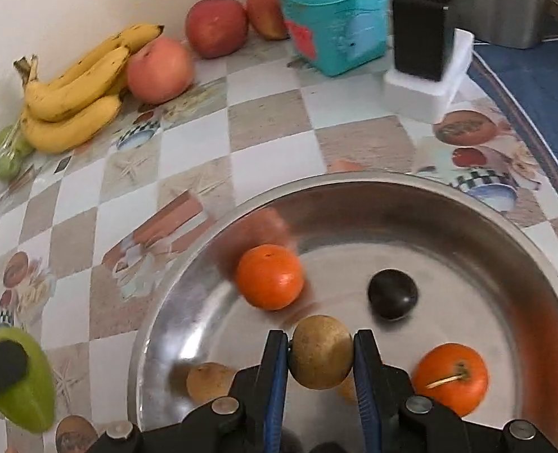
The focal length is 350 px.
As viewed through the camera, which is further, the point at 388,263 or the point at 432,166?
the point at 432,166

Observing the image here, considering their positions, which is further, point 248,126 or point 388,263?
point 248,126

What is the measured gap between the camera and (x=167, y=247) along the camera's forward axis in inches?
9.39

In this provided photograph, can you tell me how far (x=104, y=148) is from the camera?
32.6 cm

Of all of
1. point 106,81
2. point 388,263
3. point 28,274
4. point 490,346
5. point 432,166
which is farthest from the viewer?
point 106,81

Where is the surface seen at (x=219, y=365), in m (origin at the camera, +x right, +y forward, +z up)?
(-0.033, 0.170, -0.073)

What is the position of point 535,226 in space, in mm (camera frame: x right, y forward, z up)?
(160, 173, 3)

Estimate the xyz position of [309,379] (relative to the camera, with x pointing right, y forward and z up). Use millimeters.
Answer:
(9, 106, -51)

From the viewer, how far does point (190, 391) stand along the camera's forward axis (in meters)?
0.164

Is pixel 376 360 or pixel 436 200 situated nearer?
pixel 376 360

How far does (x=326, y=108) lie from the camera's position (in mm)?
268

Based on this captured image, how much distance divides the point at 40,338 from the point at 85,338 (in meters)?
0.063

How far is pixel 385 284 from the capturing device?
0.163 metres

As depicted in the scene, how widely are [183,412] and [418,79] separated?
0.270m

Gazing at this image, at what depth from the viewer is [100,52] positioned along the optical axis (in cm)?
33.2

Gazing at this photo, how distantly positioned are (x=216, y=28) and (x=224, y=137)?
0.484 feet

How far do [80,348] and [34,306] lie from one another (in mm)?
85

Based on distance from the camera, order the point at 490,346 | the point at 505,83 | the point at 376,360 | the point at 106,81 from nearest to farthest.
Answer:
the point at 376,360 < the point at 490,346 < the point at 505,83 < the point at 106,81

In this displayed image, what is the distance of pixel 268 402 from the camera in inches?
3.07

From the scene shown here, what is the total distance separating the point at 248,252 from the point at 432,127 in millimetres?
165

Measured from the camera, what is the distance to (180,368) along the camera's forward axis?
0.179 metres

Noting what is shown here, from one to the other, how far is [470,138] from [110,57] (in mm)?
358

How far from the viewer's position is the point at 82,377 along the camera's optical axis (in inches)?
8.12
